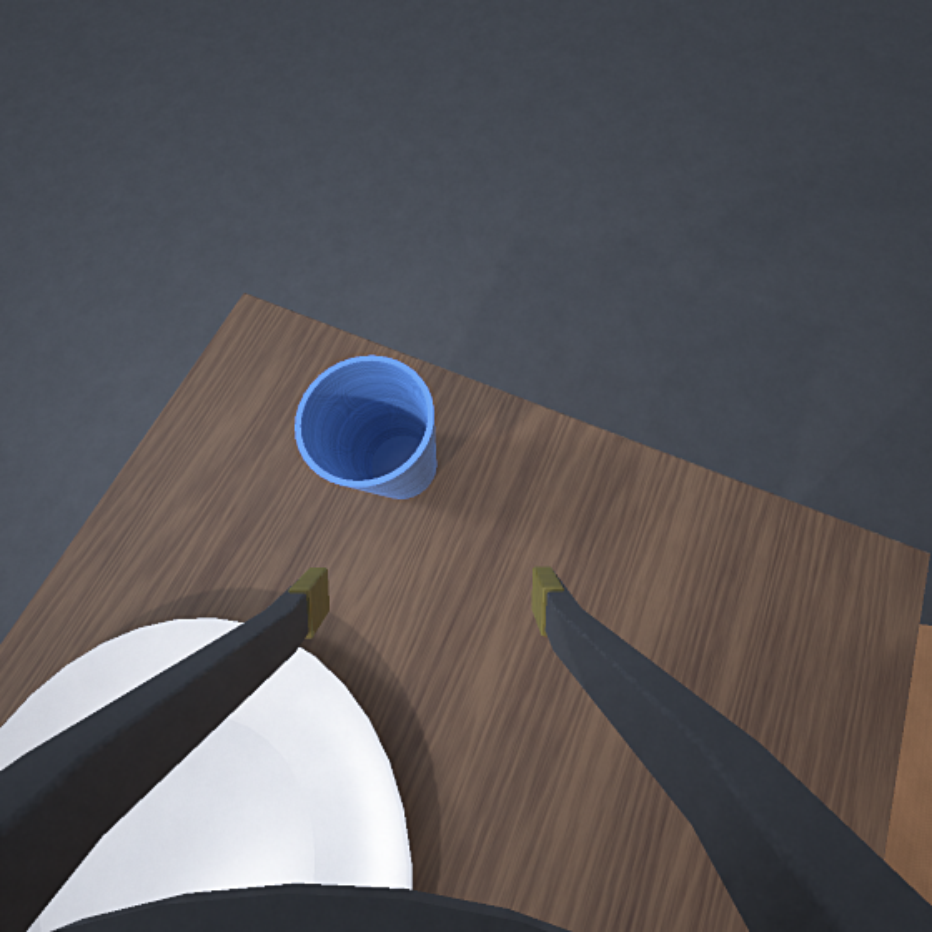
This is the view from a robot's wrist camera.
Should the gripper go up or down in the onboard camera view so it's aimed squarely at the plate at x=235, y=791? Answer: Down.
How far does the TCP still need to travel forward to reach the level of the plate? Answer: 5.4 cm.
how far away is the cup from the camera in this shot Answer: 24.5 cm.
